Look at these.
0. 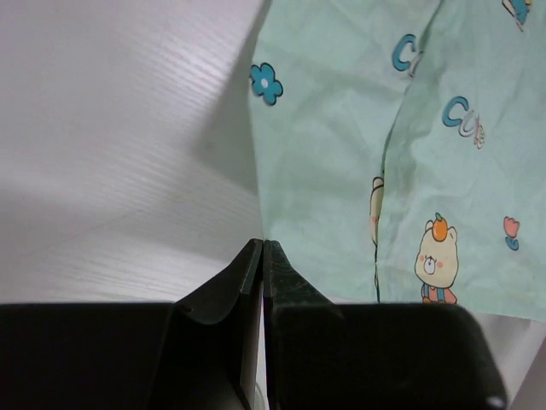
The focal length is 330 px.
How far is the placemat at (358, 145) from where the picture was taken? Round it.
That's 10in.
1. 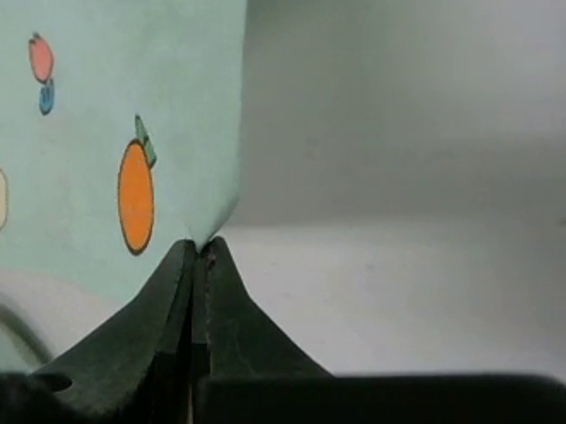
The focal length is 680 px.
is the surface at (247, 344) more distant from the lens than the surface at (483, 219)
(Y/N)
N.
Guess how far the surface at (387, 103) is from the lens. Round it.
About 10in.
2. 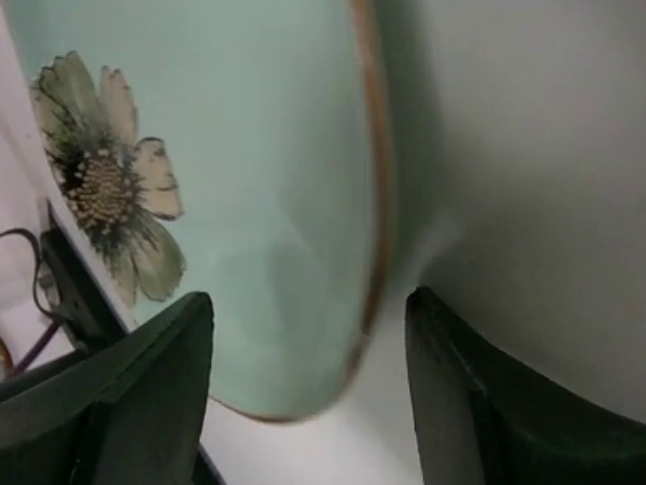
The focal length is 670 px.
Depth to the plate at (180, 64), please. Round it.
About 7in.
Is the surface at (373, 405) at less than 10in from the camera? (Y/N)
Y.
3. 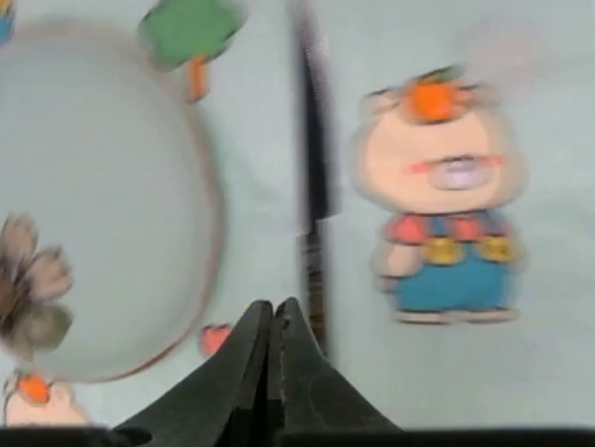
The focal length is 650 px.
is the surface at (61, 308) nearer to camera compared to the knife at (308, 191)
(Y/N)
N.
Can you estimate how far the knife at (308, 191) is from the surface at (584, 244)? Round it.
~5in
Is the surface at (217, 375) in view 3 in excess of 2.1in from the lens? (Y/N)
Y.
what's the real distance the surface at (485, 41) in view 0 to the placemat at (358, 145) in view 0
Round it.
Roughly 7in in a straight line.
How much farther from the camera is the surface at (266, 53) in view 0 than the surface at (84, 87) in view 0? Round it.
About 2in further away.
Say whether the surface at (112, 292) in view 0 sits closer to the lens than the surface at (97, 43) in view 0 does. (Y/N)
N.
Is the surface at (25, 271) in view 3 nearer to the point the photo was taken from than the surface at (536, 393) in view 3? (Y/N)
N.
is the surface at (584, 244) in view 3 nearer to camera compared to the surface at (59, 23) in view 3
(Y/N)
Y.
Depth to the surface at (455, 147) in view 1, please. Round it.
About 9in.
